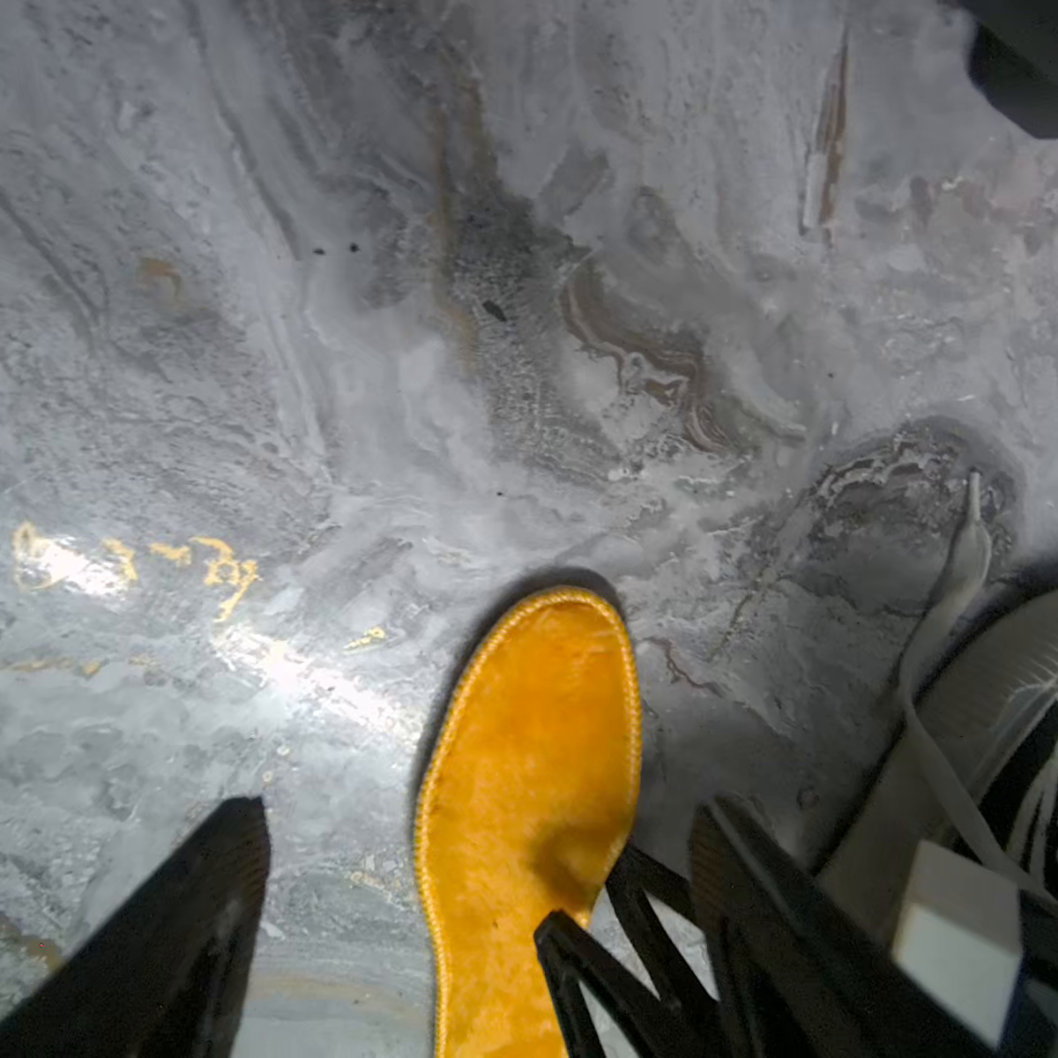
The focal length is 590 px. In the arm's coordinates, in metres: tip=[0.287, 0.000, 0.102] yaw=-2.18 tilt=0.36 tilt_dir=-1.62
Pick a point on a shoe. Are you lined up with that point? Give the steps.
Shoe: pixel (1009, 777)
Going straight down, the gripper lands at: (391, 595)
Offset right in the picture: about 0.234 m
Offset up in the picture: about -0.089 m
Picture right, in the arm's axes = (cos(yaw), sin(yaw)) = (cos(-2.18), sin(-2.18)) = (-0.572, -0.820)
Picture up, in the arm's axes = (-sin(yaw), cos(yaw)) = (0.820, -0.572)
Move = offset right * picture right + offset up * picture up = 0.234 * (-0.572, -0.820) + (-0.089) * (0.820, -0.572) = (-0.207, -0.141) m
New position = tip + move = (0.287, 0.000) + (-0.207, -0.141) = (0.080, -0.141) m
Length of the move = sqrt((-0.207)^2 + (-0.141)^2) = 0.250 m
Lined up (within 0.02 m)? 0.250 >= 0.02, so no
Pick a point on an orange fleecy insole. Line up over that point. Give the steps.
Orange fleecy insole: pixel (527, 795)
Going straight down, the gripper lands at: (391, 595)
Offset right in the picture: about 0.043 m
Offset up in the picture: about -0.075 m
Picture right, in the arm's axes = (cos(yaw), sin(yaw)) = (cos(-2.18), sin(-2.18)) = (-0.572, -0.820)
Picture up, in the arm's axes = (-sin(yaw), cos(yaw)) = (0.820, -0.572)
Move = offset right * picture right + offset up * picture up = 0.043 * (-0.572, -0.820) + (-0.075) * (0.820, -0.572) = (-0.086, 0.008) m
New position = tip + move = (0.287, 0.000) + (-0.086, 0.008) = (0.201, 0.008) m
Length of the move = sqrt((-0.086)^2 + 0.008^2) = 0.086 m
Lined up before the move (within 0.02 m)? 0.086 >= 0.02, so no
